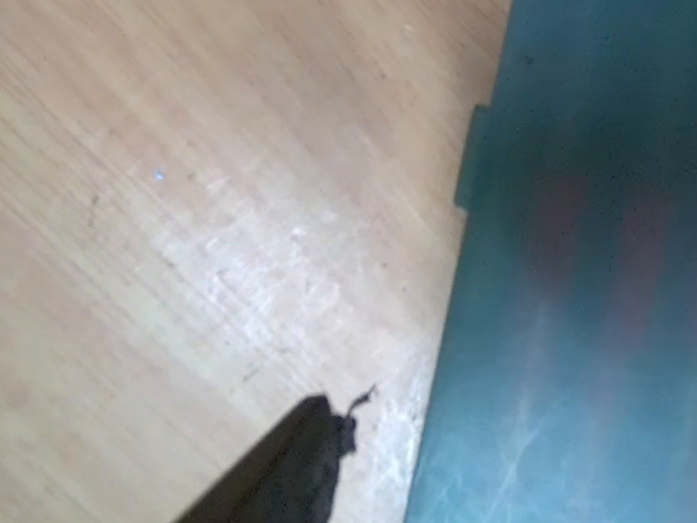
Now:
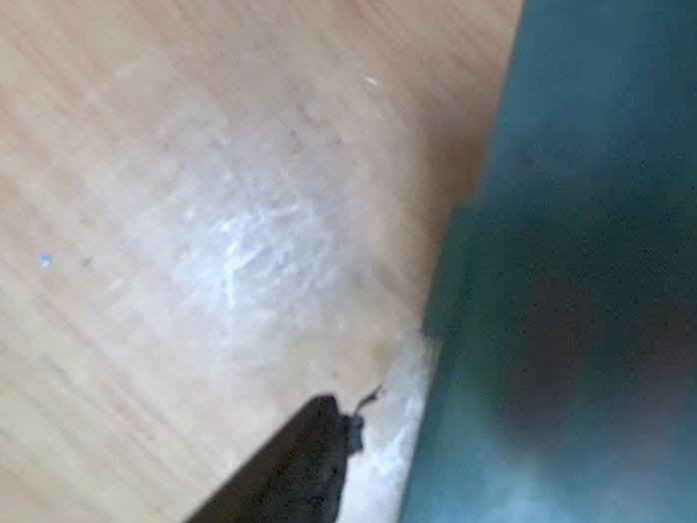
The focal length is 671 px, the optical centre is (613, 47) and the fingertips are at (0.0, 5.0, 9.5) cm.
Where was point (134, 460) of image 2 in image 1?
[227, 337]
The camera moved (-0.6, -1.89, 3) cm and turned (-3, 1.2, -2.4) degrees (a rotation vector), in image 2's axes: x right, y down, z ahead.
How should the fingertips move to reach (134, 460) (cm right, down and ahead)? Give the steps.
Match in image 1: (227, 337)
Lens distortion: small
With the camera's turn undone = (227, 337) rotated by (3, -1.2, 2.4) degrees = (205, 283)
Shift in y = 283 − 460 = -177 px
Pixels from centre = 283 − 47 = 236 px
Depth = (focal length × move down − pixels from centre × move ahead) ÷ shift = (671 × (-1.89) − 236 × 3) ÷ (-177) = (-1268.19 − 708) ÷ (-177) = -1976.19 ÷ (-177) = 11.2 cm
Right of the camera ≈ -8.0 cm
Down from the camera ≈ 6.5 cm
Offset = (right, down, depth) − fingertips = (-8.0, 6.5, 11.2) − (0.0, 5.0, 9.5) = (-8.0, 1.5, 1.7) cm
Would the fingertips close on that exact spot? no
